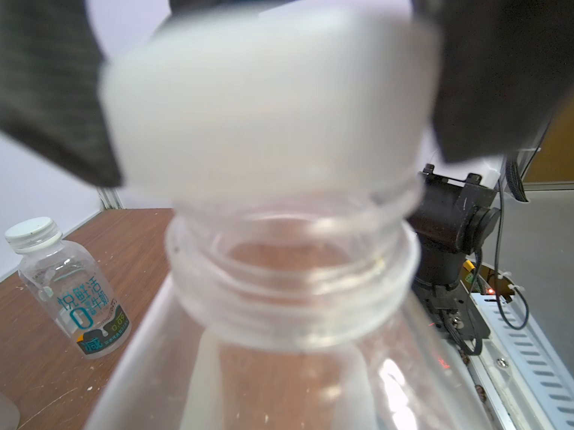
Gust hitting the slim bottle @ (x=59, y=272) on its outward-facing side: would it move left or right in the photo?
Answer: right
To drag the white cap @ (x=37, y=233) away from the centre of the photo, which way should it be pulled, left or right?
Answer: left
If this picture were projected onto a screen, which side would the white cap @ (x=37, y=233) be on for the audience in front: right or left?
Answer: left
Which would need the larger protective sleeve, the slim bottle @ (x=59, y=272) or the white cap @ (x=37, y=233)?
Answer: the slim bottle
